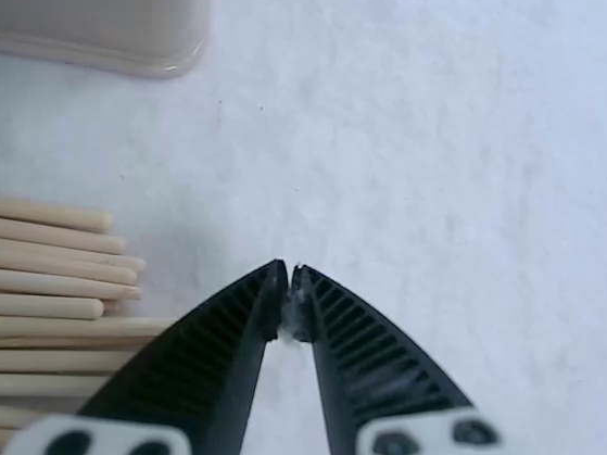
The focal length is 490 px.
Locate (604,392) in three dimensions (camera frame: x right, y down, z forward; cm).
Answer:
(12.3, 6.7, 20.4)

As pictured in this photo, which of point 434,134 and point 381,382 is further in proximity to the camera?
point 434,134

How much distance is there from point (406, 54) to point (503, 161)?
66 mm

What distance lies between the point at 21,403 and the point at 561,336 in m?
0.20

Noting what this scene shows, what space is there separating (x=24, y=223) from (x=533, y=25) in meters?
0.26

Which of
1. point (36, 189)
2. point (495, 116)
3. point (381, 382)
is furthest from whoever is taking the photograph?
point (495, 116)

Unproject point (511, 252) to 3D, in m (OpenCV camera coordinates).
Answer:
(0.089, 0.011, 0.213)

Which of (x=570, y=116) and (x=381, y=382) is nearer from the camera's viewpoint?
(x=381, y=382)

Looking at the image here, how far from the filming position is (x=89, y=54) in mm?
186

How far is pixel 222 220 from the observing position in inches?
7.12

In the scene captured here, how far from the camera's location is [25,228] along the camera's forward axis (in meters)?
0.16

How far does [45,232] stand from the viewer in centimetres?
16.0

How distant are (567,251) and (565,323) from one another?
33 millimetres

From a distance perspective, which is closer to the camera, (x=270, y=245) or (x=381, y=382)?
(x=381, y=382)

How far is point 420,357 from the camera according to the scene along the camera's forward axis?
93 mm

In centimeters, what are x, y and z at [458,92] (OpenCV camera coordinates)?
(7.3, -6.3, 23.0)

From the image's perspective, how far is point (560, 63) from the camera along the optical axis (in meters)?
0.26

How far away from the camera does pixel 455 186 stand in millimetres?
215

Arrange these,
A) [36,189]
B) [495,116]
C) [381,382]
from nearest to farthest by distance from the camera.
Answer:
[381,382] → [36,189] → [495,116]

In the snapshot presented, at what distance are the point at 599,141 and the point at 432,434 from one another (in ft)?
0.75

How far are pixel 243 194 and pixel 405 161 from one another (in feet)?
0.24

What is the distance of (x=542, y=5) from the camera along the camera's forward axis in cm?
26.4

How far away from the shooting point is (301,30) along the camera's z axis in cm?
21.6
